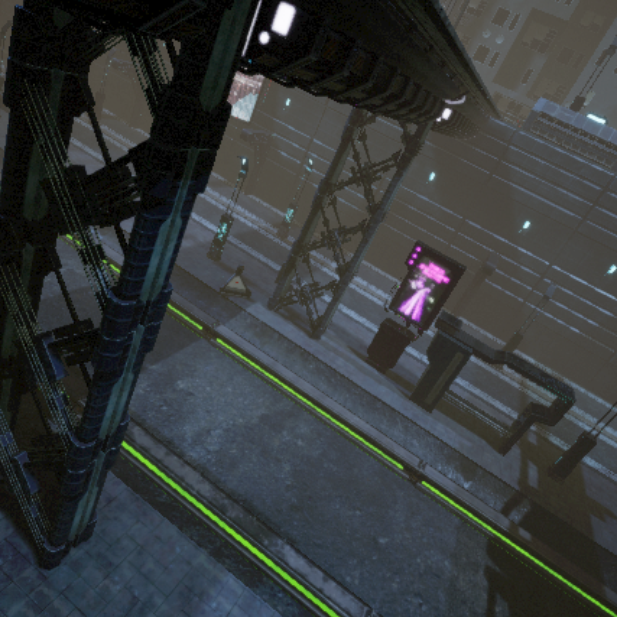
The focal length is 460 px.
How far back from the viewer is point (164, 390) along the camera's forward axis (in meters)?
16.5

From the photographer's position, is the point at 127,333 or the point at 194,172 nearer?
the point at 194,172

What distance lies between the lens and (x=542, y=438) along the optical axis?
22.4 m

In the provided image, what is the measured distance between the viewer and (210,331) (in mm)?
20020

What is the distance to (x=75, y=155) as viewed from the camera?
2820cm

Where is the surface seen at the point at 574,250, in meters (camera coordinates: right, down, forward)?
(16.22, -3.57, 27.98)

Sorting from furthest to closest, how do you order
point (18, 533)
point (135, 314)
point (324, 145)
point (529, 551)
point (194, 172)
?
point (324, 145) → point (529, 551) → point (18, 533) → point (135, 314) → point (194, 172)

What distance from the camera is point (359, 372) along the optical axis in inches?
813

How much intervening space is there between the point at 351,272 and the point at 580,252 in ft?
55.0

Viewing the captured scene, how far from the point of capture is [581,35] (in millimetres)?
39154

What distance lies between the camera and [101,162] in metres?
28.9

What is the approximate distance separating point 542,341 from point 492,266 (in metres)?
7.51

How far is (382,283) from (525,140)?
1220cm

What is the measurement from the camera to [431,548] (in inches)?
613

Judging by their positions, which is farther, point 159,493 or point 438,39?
point 159,493

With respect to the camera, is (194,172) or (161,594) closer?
(194,172)

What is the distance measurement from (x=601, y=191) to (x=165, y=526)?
91.9 feet

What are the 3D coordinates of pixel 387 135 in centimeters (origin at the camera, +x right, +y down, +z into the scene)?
(530, -1159, 3029)

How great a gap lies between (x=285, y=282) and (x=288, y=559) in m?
12.0

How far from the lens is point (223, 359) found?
19362 mm

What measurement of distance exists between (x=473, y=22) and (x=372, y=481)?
3921 centimetres

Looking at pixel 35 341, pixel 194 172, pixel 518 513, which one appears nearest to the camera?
pixel 194 172

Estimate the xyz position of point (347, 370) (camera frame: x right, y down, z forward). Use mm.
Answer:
(1716, 2684, 20379)
